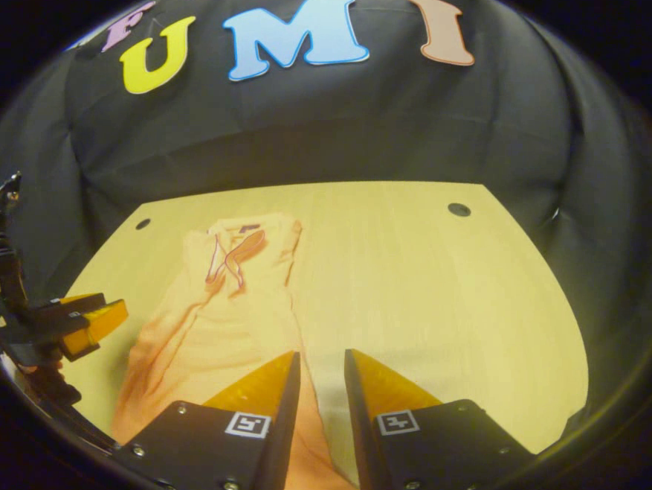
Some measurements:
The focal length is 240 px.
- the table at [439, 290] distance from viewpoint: 0.323 m
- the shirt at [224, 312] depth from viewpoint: 0.324 m
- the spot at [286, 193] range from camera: 0.643 m
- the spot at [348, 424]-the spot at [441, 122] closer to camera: the spot at [348, 424]
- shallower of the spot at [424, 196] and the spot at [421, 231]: the spot at [421, 231]
